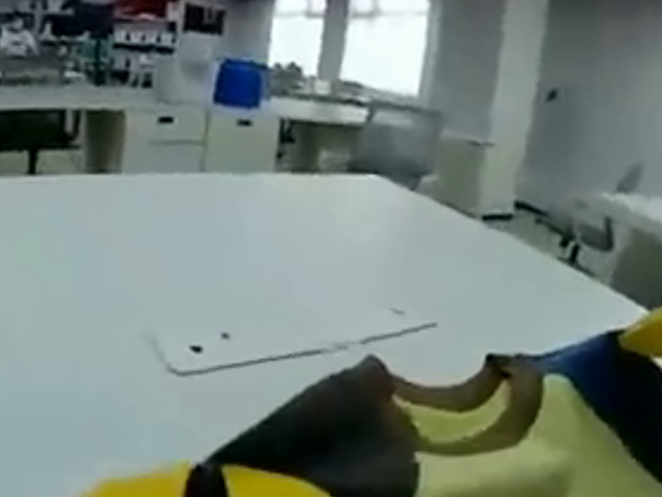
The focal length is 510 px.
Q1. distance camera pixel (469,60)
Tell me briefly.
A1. Around 4.326 m.

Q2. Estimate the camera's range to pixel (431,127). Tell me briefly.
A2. Roughly 2.762 m from the viewpoint.

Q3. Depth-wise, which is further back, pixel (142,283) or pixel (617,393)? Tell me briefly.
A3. Farther: pixel (142,283)

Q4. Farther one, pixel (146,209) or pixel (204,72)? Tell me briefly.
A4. Probably pixel (204,72).

